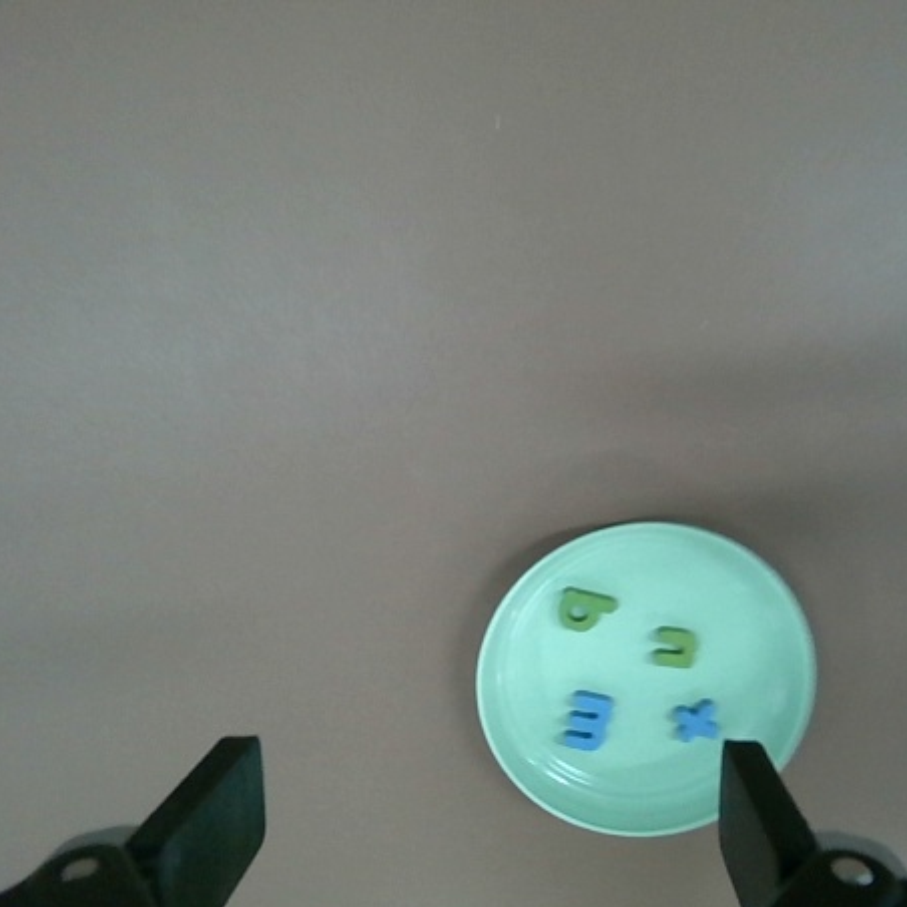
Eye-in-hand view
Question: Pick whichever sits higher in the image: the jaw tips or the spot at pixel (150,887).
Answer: the jaw tips

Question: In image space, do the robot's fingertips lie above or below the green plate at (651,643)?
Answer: below

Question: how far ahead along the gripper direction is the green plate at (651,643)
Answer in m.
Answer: 0.312 meters

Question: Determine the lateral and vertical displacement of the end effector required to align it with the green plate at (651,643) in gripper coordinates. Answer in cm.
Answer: 7.8 centimeters right and 6.0 centimeters down

